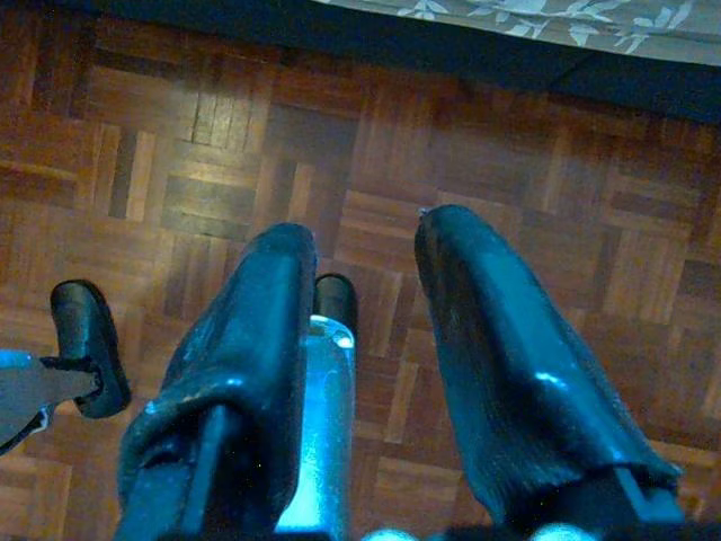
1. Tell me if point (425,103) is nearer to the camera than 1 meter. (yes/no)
Yes.
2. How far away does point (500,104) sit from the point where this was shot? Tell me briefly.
Maybe 0.646 meters.
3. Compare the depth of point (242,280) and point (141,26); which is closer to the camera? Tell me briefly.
Closer: point (242,280)
